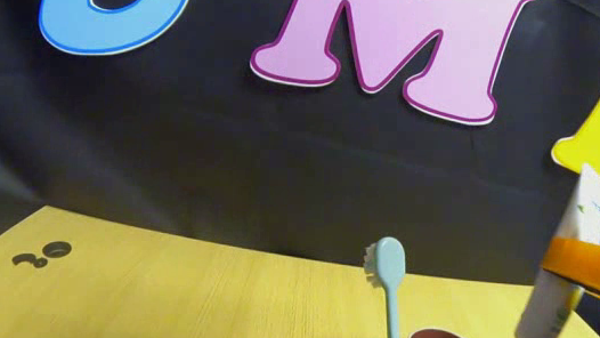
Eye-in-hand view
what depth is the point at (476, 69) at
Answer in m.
Around 0.471 meters.
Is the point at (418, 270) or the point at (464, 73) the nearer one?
The nearer one is the point at (464, 73).
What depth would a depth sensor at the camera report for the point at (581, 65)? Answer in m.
About 0.445 meters from the camera.
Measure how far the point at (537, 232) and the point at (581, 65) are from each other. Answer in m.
That's roughly 0.365 meters.
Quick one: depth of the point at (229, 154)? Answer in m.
0.556 meters or so.
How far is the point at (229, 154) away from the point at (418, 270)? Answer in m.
Around 0.410 meters, point to point.
